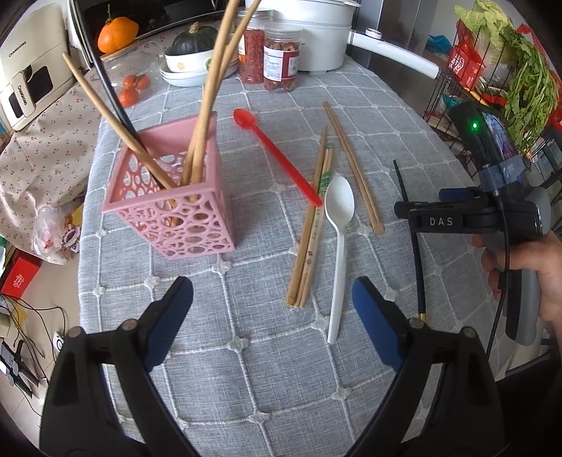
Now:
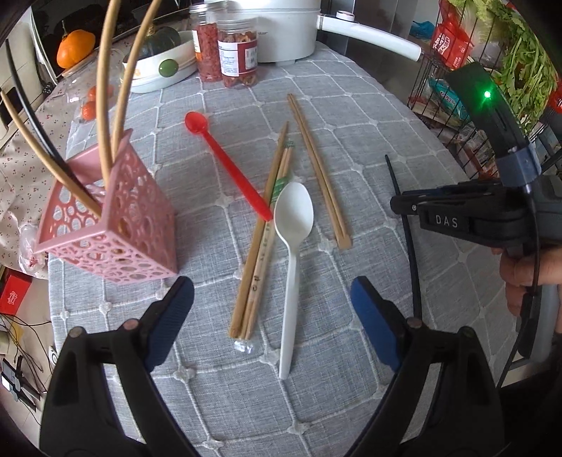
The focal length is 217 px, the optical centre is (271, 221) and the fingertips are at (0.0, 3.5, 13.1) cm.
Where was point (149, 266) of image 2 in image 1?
[217, 237]
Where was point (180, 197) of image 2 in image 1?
[234, 182]
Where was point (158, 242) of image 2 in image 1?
[226, 216]
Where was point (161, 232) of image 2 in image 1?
[226, 209]
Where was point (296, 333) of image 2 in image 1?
[343, 301]
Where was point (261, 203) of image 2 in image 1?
[312, 192]
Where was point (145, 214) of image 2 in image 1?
[220, 188]
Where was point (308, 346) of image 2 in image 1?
[352, 313]
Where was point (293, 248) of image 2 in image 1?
[340, 229]
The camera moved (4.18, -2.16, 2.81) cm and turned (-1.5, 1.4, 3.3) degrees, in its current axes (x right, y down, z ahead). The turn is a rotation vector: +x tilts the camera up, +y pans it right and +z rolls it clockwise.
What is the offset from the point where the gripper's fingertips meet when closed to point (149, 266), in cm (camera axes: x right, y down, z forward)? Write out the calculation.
In image 1: (217, 237)
Lens distortion: too large to triangulate
Depth by eye ≈ 13.4 cm
Right of the camera ≈ -8.7 cm
Down from the camera ≈ 3.2 cm
Offset = (right, down, depth) - fingertips = (-8.7, 3.2, 13.4) - (0.0, 3.5, 13.1) = (-8.7, -0.3, 0.3) cm
Between the fingers? no
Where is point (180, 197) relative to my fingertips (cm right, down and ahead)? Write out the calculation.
In image 1: (234, 182)
Lens distortion: too large to triangulate
Depth by eye ≈ 19.7 cm
Right of the camera ≈ -8.8 cm
Down from the camera ≈ -2.4 cm
Offset = (right, down, depth) - fingertips = (-8.8, -2.4, 19.7) - (0.0, 3.5, 13.1) = (-8.8, -5.9, 6.6) cm
Between the fingers? no
